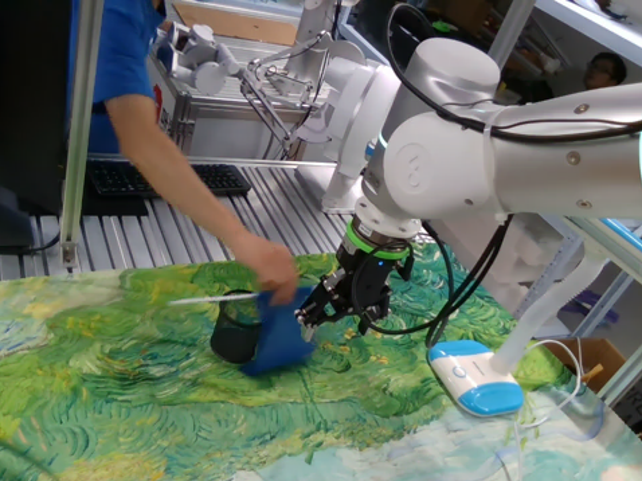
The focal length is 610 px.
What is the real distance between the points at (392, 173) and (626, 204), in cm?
20.4
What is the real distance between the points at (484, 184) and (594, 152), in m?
0.094
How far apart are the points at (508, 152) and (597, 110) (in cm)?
7.0
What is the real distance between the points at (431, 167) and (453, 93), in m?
0.126
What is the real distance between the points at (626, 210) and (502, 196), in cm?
9.2
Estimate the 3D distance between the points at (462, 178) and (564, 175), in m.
0.087
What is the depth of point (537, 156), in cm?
46.4
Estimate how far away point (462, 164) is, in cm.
51.5
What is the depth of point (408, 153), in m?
0.554
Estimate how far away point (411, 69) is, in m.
0.676
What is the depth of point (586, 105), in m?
0.446
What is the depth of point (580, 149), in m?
0.437
